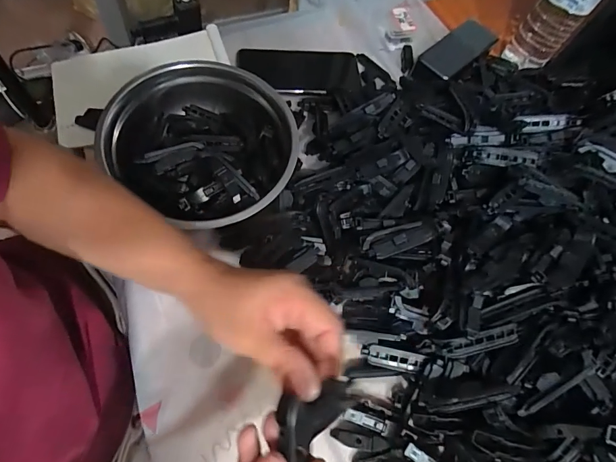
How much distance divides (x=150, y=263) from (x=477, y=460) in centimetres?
31.1

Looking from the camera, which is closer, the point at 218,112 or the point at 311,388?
the point at 311,388

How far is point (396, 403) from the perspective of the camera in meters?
0.361

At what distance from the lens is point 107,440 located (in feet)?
1.150

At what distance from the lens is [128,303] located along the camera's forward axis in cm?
36.9

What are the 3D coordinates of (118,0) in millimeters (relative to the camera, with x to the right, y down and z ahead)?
(-542, -657, 1036)

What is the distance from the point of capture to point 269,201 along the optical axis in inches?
14.95

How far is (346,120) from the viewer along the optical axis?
1.451 feet

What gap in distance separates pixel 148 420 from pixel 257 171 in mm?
267

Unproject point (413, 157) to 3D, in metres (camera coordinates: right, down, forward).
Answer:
(0.119, -0.085, 0.441)

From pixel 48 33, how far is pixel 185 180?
1.410 metres

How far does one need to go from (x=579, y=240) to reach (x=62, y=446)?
0.464 m

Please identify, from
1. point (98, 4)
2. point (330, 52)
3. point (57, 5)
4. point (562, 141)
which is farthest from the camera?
point (57, 5)

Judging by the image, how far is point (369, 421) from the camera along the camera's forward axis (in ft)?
1.152

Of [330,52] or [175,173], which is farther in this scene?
[330,52]

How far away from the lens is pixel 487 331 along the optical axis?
13.18 inches

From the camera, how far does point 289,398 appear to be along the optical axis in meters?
0.207

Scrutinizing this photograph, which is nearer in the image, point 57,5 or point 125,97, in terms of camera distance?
point 125,97

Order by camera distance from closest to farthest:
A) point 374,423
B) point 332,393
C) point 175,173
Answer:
1. point 332,393
2. point 374,423
3. point 175,173

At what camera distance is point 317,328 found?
224 millimetres

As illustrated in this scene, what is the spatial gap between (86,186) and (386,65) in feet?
1.430

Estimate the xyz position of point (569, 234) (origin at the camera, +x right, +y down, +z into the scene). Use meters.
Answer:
(0.237, 0.003, 0.362)

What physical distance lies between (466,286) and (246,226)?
0.215m
